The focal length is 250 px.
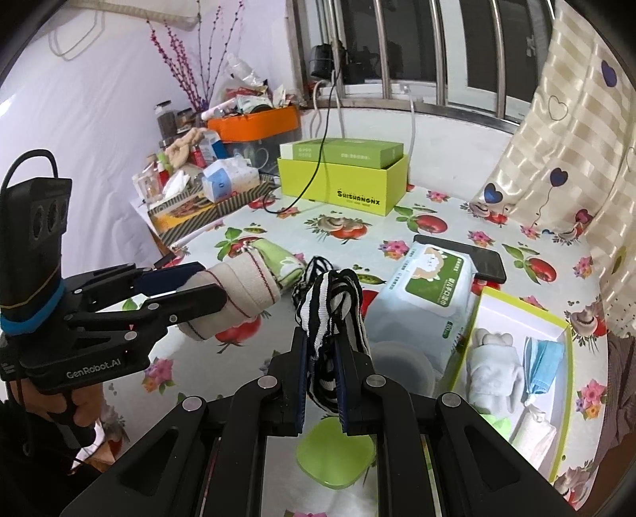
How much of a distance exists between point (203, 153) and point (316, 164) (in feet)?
1.615

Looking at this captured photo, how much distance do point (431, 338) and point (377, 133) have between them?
21.27 inches

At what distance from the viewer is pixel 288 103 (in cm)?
58.9

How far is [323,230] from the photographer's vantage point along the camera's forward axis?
43.9 cm

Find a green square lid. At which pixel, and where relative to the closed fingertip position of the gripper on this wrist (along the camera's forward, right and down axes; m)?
(336, 453), offset (-0.001, 0.011, 0.085)

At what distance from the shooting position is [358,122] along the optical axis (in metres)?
0.556

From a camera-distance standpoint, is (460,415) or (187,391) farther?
(187,391)

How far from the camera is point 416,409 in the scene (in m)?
0.068

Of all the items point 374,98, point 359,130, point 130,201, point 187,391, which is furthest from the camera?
point 130,201

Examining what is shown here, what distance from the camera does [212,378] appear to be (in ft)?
0.781

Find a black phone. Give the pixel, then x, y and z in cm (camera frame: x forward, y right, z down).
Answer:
(487, 263), at (32.1, 27.1, -1.2)

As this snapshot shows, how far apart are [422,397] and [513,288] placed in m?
0.342

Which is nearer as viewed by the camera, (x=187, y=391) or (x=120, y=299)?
(x=120, y=299)

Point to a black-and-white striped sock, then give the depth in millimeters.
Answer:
[332, 302], 115 millimeters

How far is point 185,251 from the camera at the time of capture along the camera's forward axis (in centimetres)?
44.0

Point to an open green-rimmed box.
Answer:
(521, 366)

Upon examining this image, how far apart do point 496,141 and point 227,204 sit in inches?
24.64

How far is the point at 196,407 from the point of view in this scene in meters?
0.063

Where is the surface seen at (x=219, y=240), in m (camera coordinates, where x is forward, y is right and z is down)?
(0.454, -0.193, -0.058)

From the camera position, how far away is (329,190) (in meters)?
0.500

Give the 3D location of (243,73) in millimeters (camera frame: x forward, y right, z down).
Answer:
(536, -224, -595)
